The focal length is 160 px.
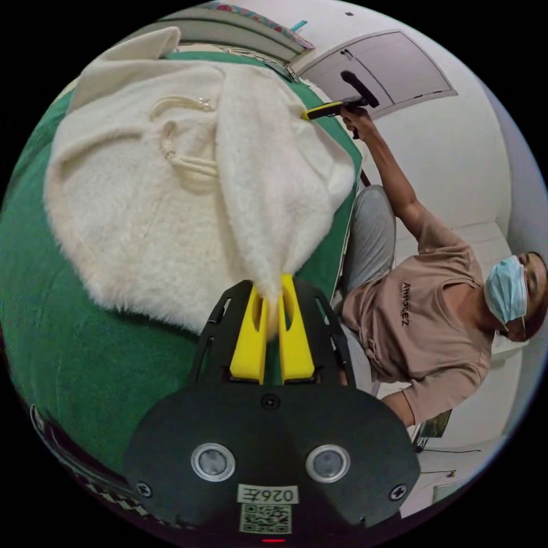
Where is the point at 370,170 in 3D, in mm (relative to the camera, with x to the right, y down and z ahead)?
(1338, -1543, 1745)

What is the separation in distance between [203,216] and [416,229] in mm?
510

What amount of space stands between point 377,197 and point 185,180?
45.9 centimetres

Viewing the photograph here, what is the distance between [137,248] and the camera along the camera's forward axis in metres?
0.092

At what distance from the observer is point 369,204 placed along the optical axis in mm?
364

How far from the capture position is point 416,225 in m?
0.329

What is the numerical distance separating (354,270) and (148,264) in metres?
0.466

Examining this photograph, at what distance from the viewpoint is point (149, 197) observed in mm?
94

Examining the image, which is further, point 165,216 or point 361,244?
point 361,244

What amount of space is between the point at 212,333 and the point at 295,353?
4.3 cm

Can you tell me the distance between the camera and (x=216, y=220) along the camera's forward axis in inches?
5.20

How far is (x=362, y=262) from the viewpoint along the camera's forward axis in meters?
0.414

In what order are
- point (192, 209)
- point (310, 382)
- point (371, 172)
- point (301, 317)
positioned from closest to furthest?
1. point (310, 382)
2. point (301, 317)
3. point (192, 209)
4. point (371, 172)

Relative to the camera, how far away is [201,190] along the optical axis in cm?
12.4

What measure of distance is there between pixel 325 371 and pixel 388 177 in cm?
49.2

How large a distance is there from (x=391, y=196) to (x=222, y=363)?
528 millimetres

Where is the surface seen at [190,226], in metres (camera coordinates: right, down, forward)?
(-0.072, -0.045, 0.120)

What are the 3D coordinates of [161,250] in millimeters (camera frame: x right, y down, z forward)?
(-90, -22, 106)

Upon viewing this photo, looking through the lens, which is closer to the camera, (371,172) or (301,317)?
(301,317)

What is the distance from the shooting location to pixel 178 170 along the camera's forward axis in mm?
107

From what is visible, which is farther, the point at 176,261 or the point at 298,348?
the point at 176,261

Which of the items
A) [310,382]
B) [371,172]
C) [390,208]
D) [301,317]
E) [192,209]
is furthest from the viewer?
[371,172]

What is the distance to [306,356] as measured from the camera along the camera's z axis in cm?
6.8
